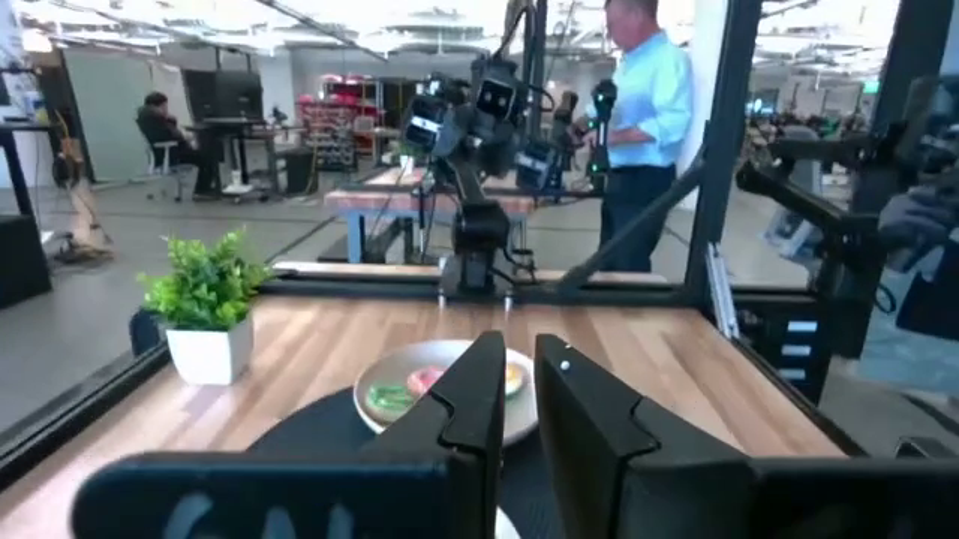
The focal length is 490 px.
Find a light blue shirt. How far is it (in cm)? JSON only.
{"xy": [654, 72], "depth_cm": 165.2}
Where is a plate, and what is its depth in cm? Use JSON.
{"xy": [435, 352], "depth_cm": 56.9}
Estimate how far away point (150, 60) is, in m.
3.71
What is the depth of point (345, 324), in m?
0.71
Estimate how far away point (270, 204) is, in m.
4.30
